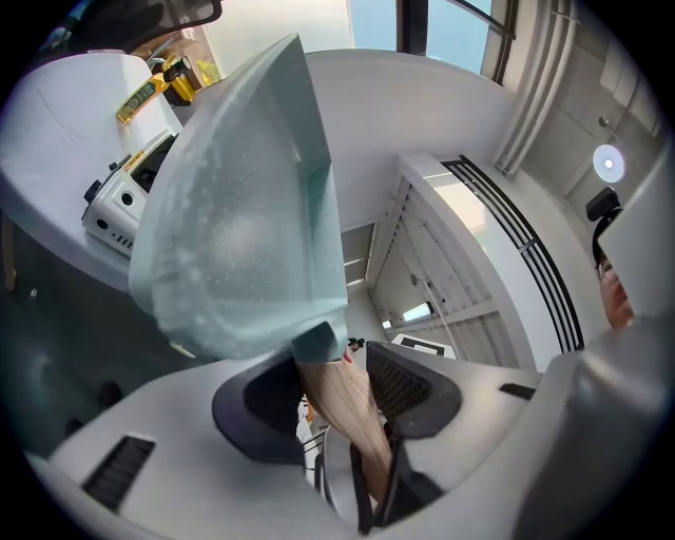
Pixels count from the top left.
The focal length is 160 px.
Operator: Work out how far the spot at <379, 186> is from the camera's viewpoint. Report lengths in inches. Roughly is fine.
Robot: Depth: 80 in.
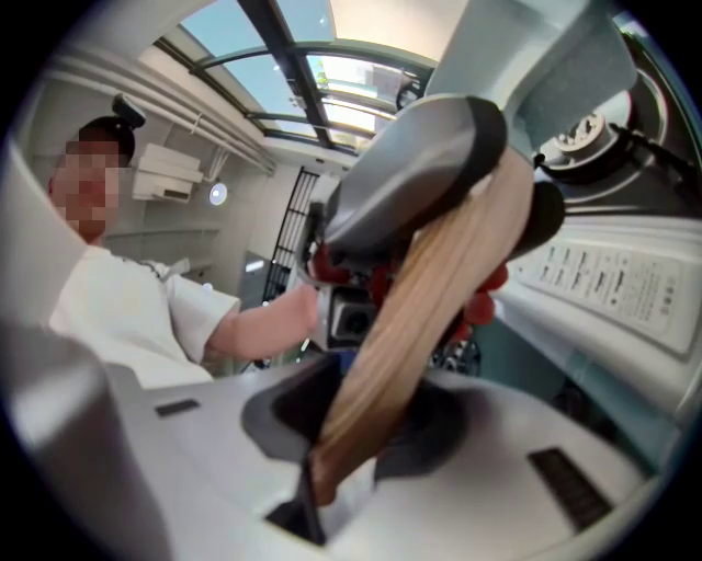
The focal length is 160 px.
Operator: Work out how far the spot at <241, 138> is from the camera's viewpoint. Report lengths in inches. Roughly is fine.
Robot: Depth: 110 in.
